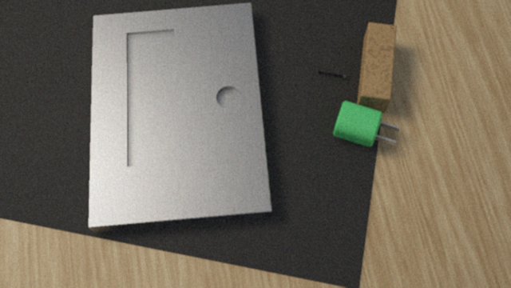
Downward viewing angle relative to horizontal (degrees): 69
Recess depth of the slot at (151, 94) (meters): 0.004
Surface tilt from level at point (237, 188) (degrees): 0
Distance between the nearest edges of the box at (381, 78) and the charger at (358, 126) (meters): 0.004
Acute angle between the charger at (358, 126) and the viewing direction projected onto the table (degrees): 68
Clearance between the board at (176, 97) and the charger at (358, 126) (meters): 0.057
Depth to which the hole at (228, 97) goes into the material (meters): 0.005
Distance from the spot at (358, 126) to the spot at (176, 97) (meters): 0.150
